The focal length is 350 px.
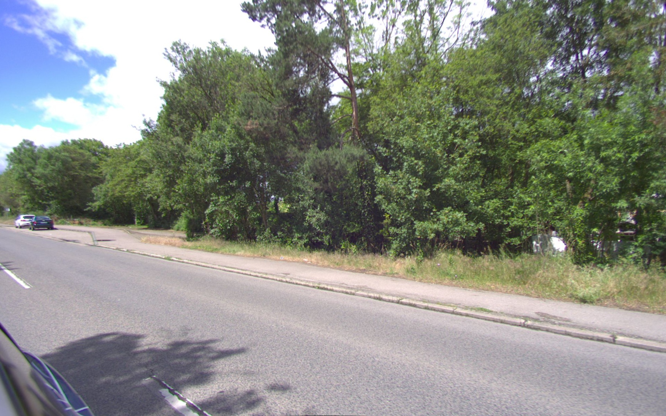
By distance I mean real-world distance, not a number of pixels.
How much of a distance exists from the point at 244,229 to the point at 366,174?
779cm

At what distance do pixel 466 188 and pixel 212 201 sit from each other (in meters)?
13.6

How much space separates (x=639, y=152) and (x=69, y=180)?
64.1 m

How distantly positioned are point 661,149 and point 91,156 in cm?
6738

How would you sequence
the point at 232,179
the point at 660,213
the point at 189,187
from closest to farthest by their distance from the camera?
the point at 660,213
the point at 232,179
the point at 189,187

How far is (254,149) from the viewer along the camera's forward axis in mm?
13854

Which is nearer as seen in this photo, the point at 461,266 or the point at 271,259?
the point at 461,266

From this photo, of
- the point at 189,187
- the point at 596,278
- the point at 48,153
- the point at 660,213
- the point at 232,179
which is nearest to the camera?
the point at 596,278

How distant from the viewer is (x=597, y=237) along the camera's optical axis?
31.6ft

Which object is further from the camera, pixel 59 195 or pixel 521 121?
pixel 59 195

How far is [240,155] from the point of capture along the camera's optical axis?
13.6 m

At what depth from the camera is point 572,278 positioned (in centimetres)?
662

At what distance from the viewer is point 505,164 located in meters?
13.2

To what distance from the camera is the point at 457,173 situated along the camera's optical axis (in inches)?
367

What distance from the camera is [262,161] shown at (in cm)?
1495

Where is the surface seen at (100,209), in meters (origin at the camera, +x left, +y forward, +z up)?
(34.31, 52.11, -0.38)

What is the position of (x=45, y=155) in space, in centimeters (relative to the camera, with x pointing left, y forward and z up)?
(3941, 4840, 696)

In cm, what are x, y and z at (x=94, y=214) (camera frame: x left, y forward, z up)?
(3513, 5200, -113)

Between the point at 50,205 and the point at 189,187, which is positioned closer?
the point at 189,187

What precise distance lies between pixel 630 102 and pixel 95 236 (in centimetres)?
2803

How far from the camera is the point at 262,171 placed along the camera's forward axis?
1515cm

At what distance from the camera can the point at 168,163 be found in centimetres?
2079

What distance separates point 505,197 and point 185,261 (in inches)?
470
